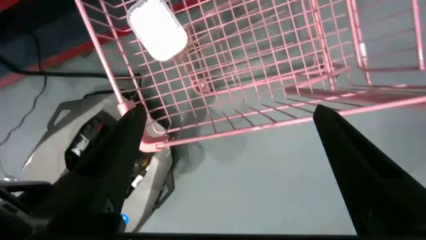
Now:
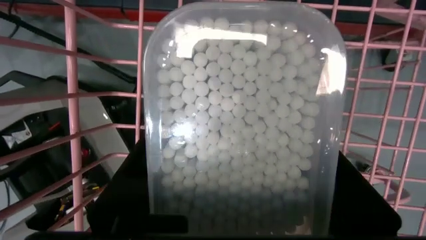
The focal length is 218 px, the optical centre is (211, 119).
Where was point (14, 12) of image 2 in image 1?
[42, 68]
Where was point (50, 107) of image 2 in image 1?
[93, 113]
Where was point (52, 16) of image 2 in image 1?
[64, 60]
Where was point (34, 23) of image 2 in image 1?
[54, 71]
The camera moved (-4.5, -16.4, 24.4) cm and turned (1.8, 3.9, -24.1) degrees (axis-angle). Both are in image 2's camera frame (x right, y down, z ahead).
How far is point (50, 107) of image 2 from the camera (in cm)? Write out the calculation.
Same point in image 1: (93, 113)
Lens distortion: small
Corrected for the turn = (93, 113) rotated by (-1.8, -3.9, 24.1) degrees = (86, 67)
Parallax in y = 67 - 107 = -40 px
Pixels from centre = 67 - 119 = -52 px
Depth = (focal length * move down - pixels from centre * move ahead) / parallax = (218 * (-16.4) - (-52) * 24.4) / (-40) = (-3575.2 - (-1268.8)) / (-40) = -2306.4 / (-40) = 57.7 cm
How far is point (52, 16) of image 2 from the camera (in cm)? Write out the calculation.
Same point in image 1: (64, 60)
Lens distortion: small
Corrected for the turn = (64, 60) rotated by (-1.8, -3.9, 24.1) degrees = (81, 5)
Parallax in x = 81 - 52 = 29 px
Pixels from centre = 81 - 211 = -130 px
Depth = (focal length * move right - pixels from centre * move ahead) / parallax = (218 * (-4.5) - (-130) * 24.4) / 29 = (-981 - (-3172)) / 29 = 2191 / 29 = 75.6 cm
